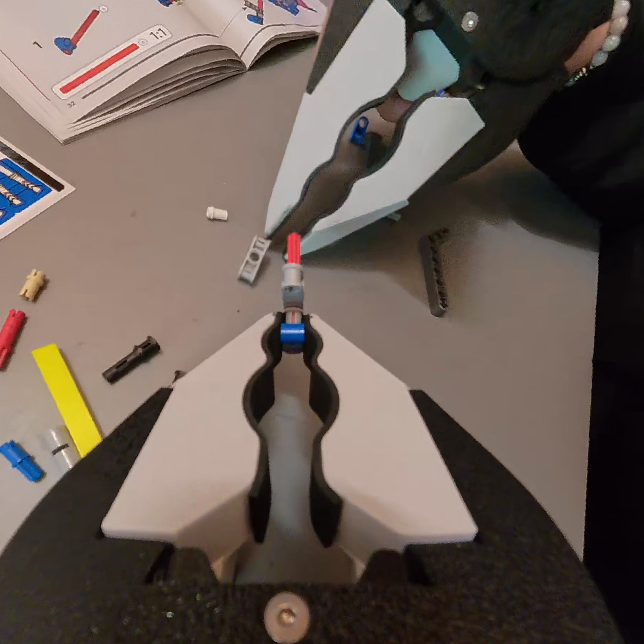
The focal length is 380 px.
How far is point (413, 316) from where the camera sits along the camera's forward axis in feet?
0.730

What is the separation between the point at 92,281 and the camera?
157 mm

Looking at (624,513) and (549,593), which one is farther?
(624,513)

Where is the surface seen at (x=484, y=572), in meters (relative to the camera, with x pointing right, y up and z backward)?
(0.025, -0.039, -0.058)

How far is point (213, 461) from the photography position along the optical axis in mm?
73

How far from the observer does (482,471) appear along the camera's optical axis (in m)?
0.076

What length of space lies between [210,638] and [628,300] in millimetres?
328

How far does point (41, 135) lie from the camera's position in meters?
0.179

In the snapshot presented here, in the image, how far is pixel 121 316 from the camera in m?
0.155

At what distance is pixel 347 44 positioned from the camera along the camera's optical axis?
161 mm

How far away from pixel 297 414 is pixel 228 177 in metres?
0.137

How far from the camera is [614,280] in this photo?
0.303 m

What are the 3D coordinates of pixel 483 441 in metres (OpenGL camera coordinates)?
(0.084, -0.064, -0.201)

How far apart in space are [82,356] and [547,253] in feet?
1.042

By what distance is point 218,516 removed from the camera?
6.2 centimetres

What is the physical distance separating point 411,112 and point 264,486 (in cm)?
16.2

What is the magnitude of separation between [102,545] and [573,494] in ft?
0.774

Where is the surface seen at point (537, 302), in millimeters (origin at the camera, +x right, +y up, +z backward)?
(145, 11, -274)

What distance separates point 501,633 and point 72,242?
0.625 feet

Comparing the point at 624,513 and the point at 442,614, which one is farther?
the point at 624,513

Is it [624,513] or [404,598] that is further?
[624,513]
